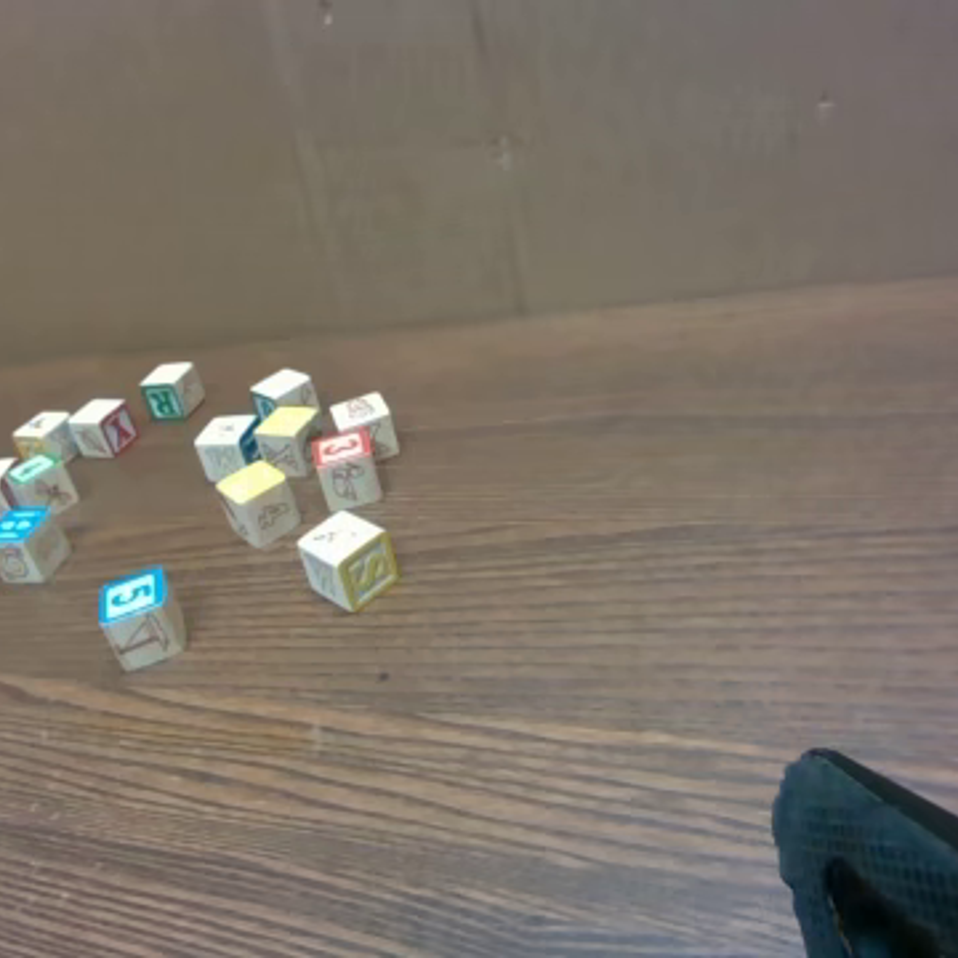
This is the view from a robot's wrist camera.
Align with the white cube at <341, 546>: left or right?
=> I'm going with left.
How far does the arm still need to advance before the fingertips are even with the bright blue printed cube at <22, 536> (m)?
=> Close to 0.342 m.
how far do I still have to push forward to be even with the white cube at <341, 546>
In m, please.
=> Estimated 0.270 m.
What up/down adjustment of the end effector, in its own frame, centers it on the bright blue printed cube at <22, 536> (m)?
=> Shift 0.155 m down.
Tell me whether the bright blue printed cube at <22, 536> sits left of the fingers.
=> Yep
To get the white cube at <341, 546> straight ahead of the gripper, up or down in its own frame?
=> Go down.
